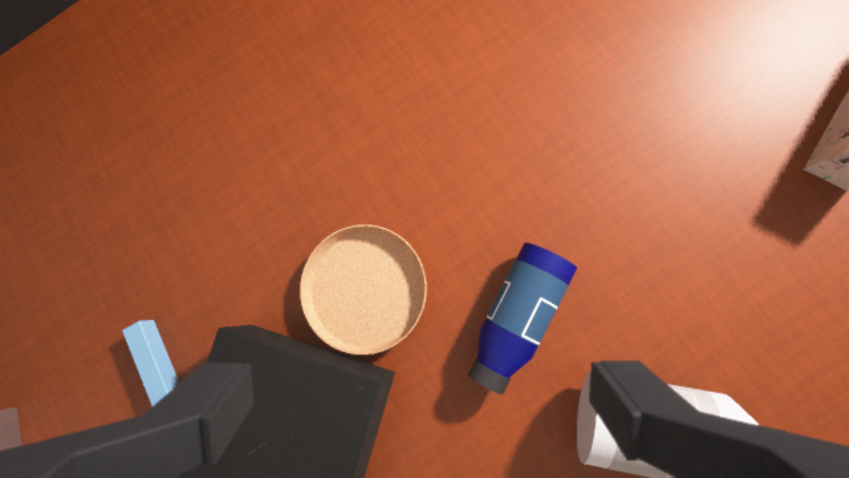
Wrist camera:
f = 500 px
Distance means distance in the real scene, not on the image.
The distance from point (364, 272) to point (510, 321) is 13.0 cm.
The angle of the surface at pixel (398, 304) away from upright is 90°.
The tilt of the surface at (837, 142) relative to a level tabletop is 90°.
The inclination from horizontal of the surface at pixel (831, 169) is 90°.
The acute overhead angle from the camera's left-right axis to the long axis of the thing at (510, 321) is 62°.
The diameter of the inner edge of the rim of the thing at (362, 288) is 10.2 cm.
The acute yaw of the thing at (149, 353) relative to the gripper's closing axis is 63°.
